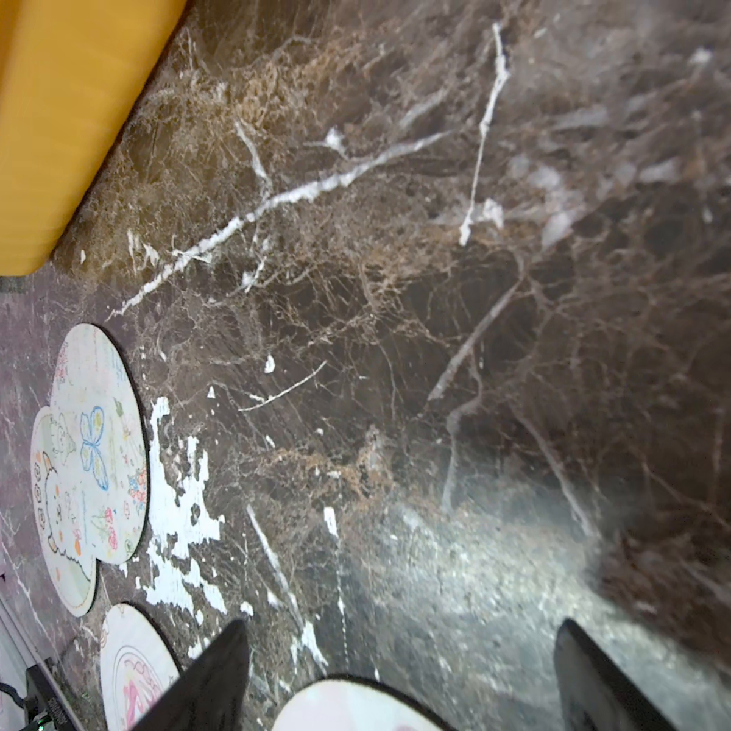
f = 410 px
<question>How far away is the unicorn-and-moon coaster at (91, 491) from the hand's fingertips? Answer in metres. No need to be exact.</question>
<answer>0.33 m</answer>
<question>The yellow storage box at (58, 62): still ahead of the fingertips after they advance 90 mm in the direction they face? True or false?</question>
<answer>true</answer>
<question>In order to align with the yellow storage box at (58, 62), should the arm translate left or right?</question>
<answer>left</answer>
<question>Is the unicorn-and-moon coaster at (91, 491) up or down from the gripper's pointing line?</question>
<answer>down</answer>
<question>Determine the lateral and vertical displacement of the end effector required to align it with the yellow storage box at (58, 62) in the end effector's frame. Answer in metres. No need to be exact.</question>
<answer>left by 0.16 m, up by 0.12 m</answer>
